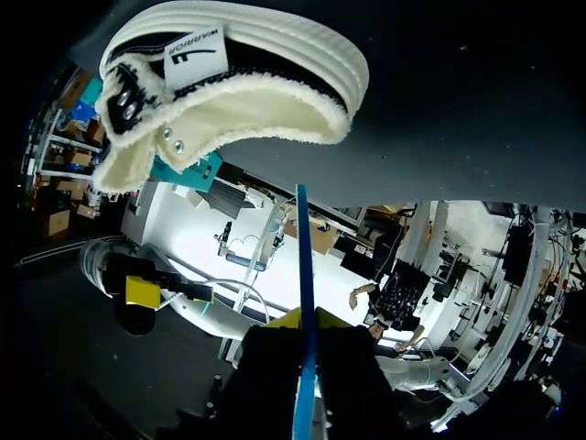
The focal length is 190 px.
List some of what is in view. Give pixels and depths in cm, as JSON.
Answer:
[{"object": "insole", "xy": [304, 292], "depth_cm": 9.6}, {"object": "shoe", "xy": [221, 82], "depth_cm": 6.2}]

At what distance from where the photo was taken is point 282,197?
1410 mm

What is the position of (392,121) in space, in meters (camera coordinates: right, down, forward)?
(0.068, -0.088, 0.122)

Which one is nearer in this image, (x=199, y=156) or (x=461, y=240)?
(x=199, y=156)

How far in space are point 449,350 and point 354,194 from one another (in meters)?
5.757

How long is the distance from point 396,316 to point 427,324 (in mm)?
2715

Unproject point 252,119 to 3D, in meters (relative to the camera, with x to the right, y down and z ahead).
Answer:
(-0.040, -0.086, 0.123)

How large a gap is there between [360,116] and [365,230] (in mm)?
2768

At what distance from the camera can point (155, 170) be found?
1.112 feet

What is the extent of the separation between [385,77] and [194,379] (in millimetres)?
3492

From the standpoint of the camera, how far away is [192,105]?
0.065 m

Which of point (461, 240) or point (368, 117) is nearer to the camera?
point (368, 117)

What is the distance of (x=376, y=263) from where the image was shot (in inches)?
99.59

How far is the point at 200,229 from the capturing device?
118.12 inches

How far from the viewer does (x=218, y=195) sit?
9.488ft

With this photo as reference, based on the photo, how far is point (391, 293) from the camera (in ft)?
5.280

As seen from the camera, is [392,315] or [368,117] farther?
[392,315]

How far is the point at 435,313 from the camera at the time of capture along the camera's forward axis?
3.195m
